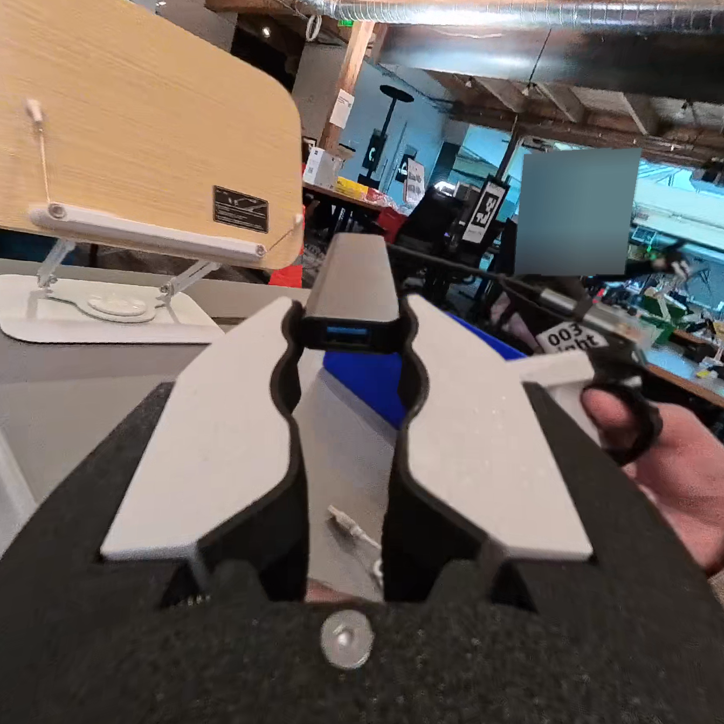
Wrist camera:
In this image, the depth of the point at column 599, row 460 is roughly 7.7 centimetres.
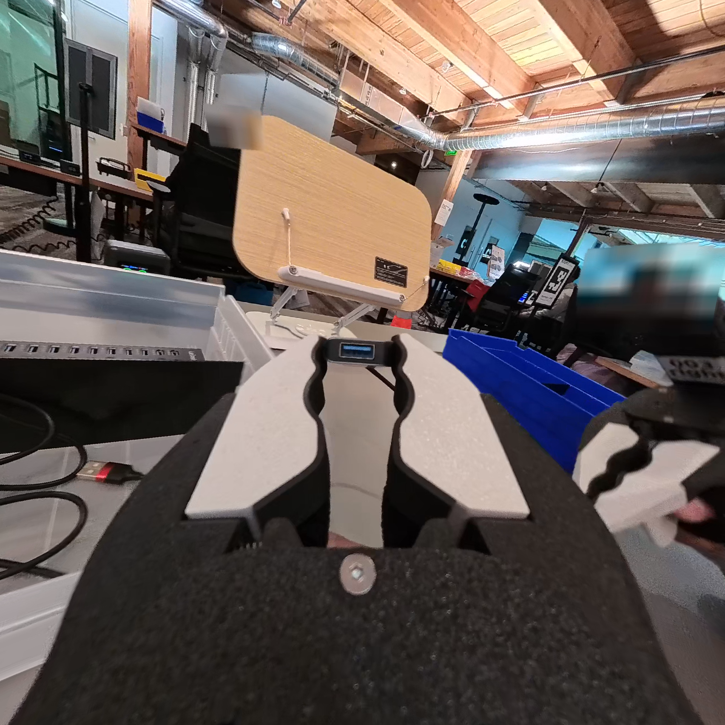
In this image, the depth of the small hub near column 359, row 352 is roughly 11.5 centimetres.
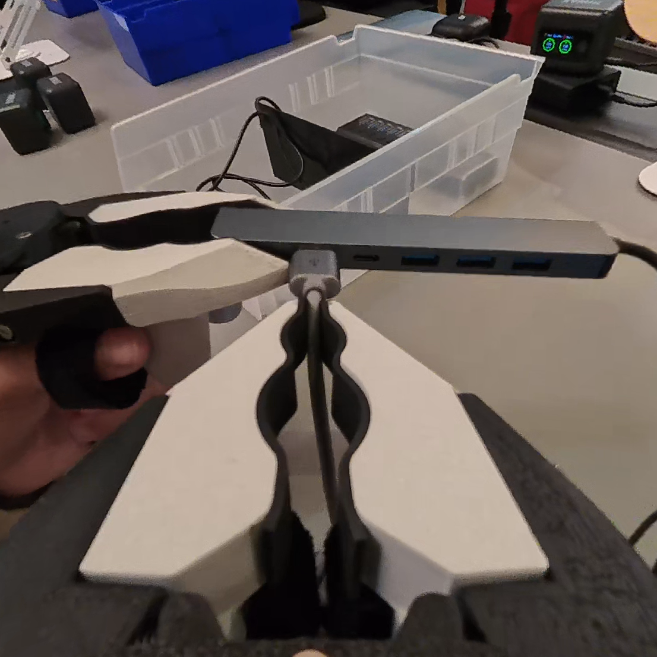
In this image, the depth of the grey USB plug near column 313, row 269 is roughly 15.0 centimetres.
